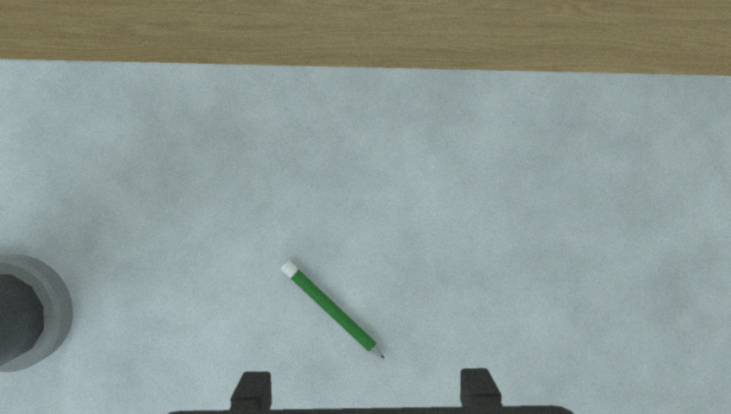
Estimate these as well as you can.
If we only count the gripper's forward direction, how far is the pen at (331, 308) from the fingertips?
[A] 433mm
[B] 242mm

[B]

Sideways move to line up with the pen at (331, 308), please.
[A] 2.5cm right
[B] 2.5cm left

[B]

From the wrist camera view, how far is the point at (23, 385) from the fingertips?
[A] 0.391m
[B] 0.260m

[A]

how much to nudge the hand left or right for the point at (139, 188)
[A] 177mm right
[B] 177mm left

[B]

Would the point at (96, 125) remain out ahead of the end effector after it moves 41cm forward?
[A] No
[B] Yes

[A]

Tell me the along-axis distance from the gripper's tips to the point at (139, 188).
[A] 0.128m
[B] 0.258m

[B]

